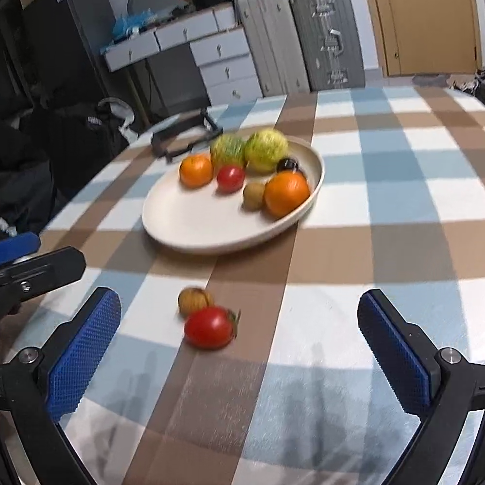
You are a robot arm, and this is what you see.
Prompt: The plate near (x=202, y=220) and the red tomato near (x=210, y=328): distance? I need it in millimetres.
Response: Best guess: 145 mm.

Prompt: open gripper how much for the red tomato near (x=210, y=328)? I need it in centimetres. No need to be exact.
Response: My estimate is 3 cm.

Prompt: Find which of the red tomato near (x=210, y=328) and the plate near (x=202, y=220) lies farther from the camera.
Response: The plate is the more distant one.

